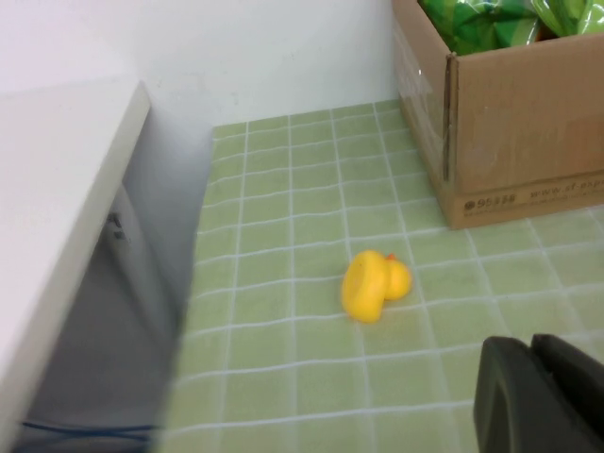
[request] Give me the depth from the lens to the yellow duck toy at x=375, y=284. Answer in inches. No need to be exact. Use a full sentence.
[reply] The distance from the camera to the yellow duck toy at x=375, y=284 is 16 in.
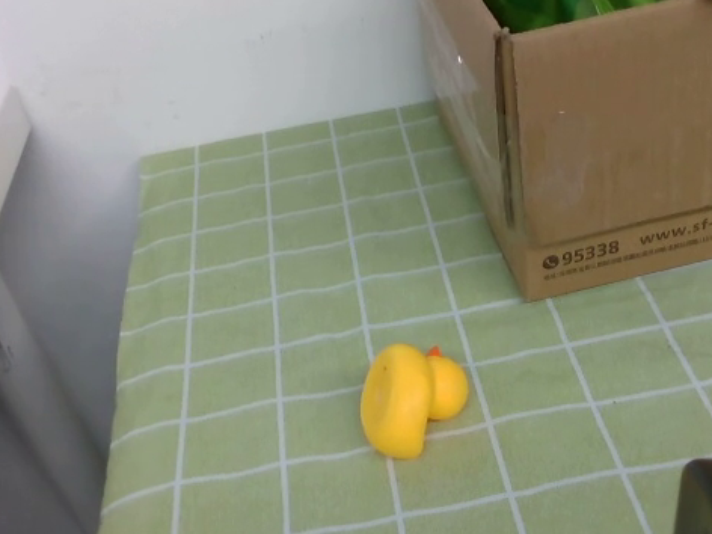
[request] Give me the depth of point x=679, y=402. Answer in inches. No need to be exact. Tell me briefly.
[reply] The distance from the camera to point x=679, y=402 is 16 in.
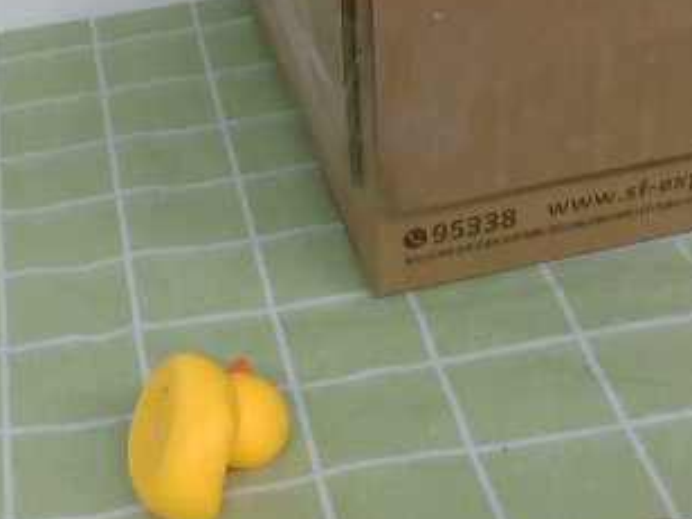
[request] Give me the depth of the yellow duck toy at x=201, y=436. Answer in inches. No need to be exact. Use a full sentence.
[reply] The distance from the camera to the yellow duck toy at x=201, y=436 is 16 in.
